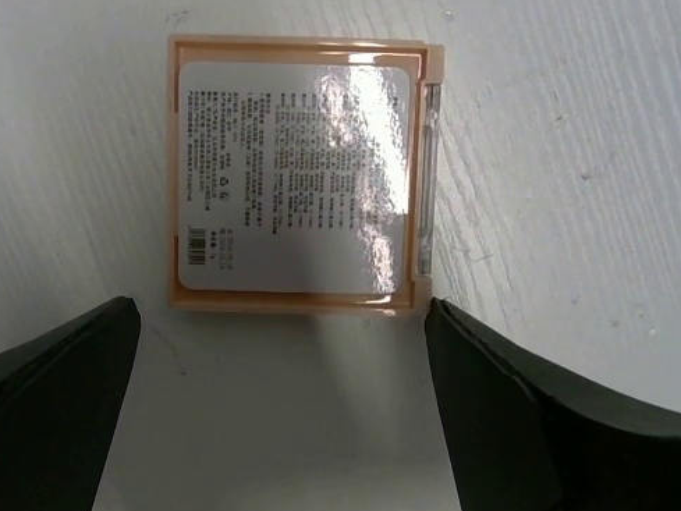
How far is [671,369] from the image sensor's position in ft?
0.54

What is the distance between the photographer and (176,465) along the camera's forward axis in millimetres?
157

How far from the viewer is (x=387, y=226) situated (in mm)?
141

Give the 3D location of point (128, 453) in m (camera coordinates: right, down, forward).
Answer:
(-0.062, 0.058, 0.155)

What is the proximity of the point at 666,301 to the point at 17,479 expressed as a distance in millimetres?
165

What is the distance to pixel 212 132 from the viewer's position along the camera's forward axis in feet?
0.44

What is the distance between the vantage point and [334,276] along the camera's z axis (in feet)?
0.47

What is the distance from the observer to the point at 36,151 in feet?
0.47

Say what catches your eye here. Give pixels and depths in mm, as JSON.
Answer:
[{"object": "small square compact", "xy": [297, 194], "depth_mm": 138}]

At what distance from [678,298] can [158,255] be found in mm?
148

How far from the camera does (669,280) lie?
15.9 cm

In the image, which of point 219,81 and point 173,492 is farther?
point 173,492

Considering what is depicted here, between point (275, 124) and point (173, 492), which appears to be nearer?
point (275, 124)

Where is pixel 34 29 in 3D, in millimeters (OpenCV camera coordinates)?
(-82, -60, 138)

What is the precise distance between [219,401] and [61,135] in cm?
8.6

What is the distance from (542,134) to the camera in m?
0.15

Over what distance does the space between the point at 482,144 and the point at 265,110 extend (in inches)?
2.35
